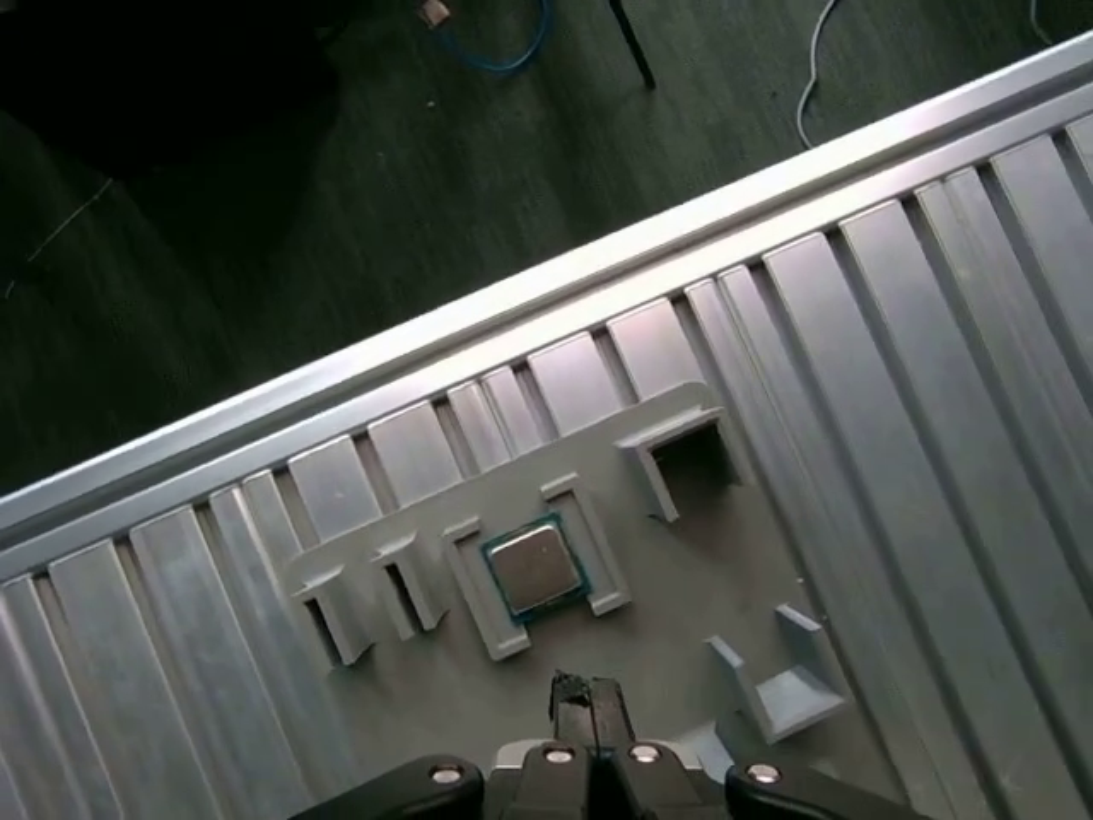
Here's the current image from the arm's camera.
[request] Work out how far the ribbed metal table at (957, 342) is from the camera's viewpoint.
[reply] Roughly 31.2 cm.
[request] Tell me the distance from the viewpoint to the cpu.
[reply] Roughly 28.5 cm.
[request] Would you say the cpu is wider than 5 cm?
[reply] No.
